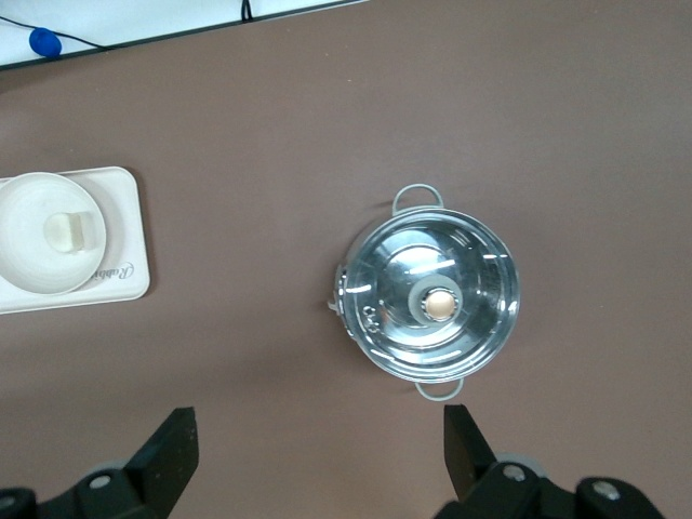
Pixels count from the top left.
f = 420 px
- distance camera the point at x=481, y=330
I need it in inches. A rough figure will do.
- 25 inches.
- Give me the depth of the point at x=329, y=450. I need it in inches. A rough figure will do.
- 29 inches.
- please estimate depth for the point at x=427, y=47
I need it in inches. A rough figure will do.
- 27 inches.
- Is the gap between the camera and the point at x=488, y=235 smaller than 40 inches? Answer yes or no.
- Yes.
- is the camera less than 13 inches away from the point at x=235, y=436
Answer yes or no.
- No.
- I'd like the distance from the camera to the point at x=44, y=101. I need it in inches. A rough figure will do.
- 27 inches.
